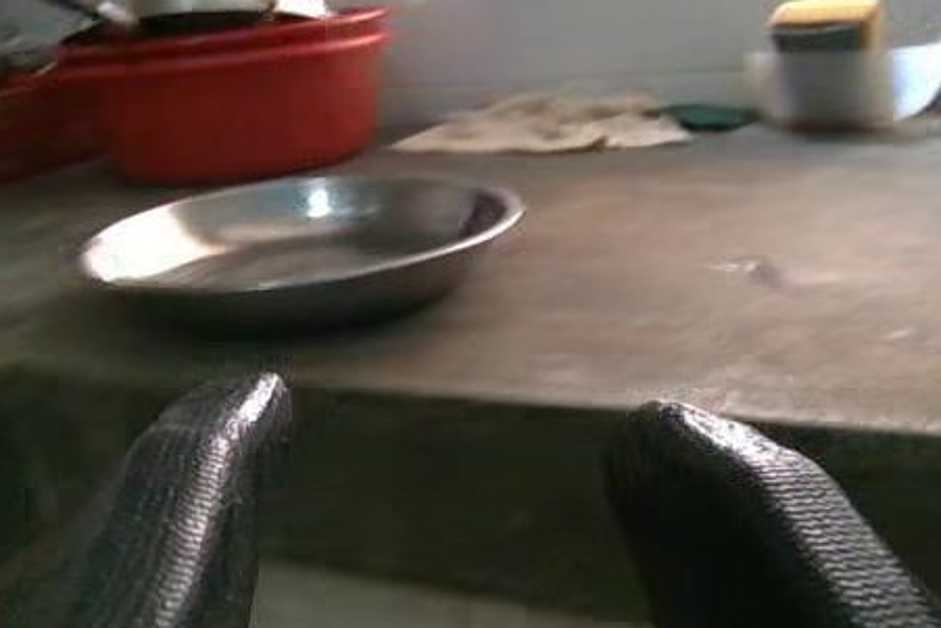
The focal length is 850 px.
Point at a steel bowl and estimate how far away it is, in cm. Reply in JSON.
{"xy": [330, 249], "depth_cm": 40.6}
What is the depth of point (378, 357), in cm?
28.8
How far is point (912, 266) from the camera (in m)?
0.328
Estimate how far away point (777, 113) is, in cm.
62.5
